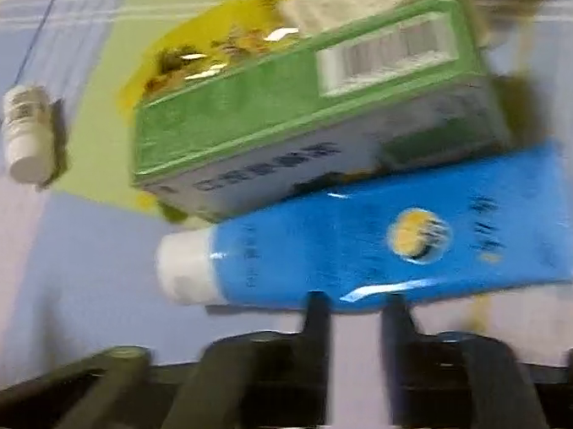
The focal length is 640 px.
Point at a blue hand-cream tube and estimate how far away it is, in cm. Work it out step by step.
Position in the image: (472, 227)
Endpoints: (353, 184), (378, 306)
Apparent size = sqrt((378 - 353)^2 + (306 - 184)^2) = 125 px
Physical size ≈ 4.1 cm
Depth = focal length * physical size / apparent size = 640 * 4.1 / 125 = 21.0 cm
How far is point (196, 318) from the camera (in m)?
0.233
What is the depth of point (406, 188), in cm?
20.6
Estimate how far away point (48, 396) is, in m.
0.075
